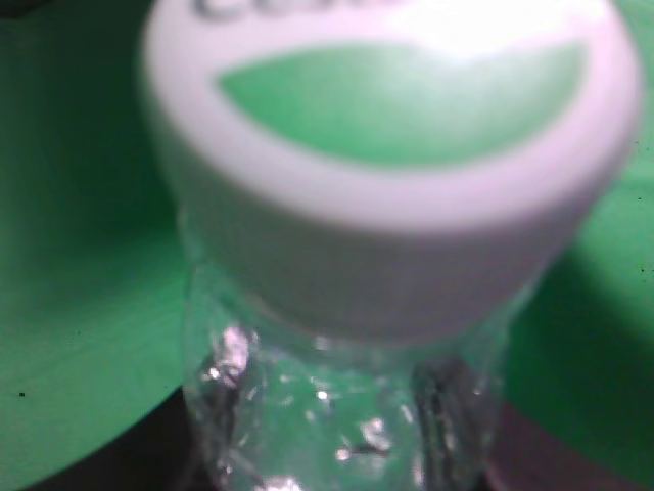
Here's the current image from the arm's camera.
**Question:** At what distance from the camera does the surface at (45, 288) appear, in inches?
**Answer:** 15.1 in

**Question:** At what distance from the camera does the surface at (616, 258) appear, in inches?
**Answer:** 15.6 in

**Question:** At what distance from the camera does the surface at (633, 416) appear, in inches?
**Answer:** 13.3 in

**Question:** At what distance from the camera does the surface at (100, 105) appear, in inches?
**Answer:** 18.7 in

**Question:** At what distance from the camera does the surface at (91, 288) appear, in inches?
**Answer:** 15.1 in

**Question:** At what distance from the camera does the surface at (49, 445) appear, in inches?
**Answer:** 13.0 in

